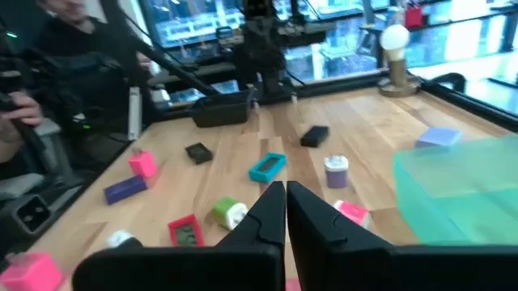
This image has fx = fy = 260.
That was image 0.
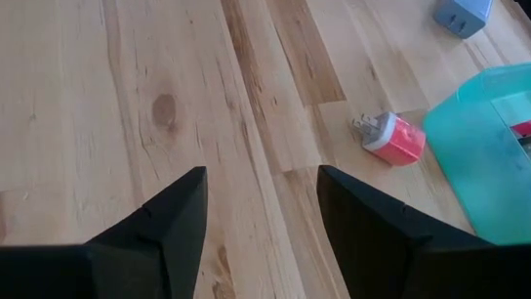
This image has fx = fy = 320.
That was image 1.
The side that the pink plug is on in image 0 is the left.
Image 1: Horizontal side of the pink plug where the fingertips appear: left
